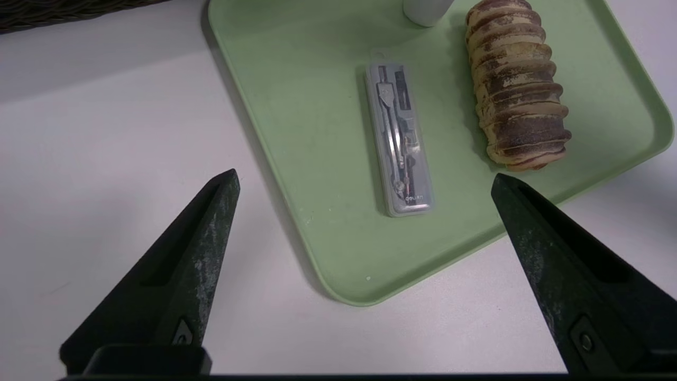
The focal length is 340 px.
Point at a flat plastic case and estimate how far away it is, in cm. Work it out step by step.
Position in the image: (399, 138)
Edge pixels: (386, 63), (411, 212)
Apparent size = sqrt((411 - 386)**2 + (212 - 63)**2) = 151 px
Physical size ~ 12.0 cm
Depth = focal length * physical size / apparent size = 340 * 12.0 / 151 = 27.0 cm
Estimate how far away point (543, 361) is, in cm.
26.3
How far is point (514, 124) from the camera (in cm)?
26.1
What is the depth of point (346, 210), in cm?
25.2
